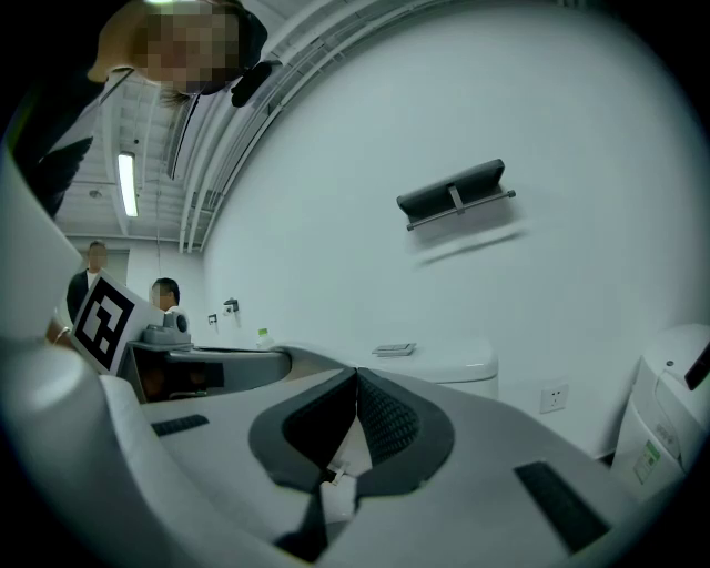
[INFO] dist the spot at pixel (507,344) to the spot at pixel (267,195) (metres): 1.456
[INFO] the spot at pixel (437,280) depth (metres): 0.442
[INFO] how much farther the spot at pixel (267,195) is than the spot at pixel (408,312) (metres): 0.533
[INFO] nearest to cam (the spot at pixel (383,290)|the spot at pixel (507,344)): spot at pixel (507,344)
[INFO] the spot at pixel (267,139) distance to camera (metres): 1.146
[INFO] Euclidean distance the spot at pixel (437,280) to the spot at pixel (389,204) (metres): 0.288
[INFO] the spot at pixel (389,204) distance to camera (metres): 0.518
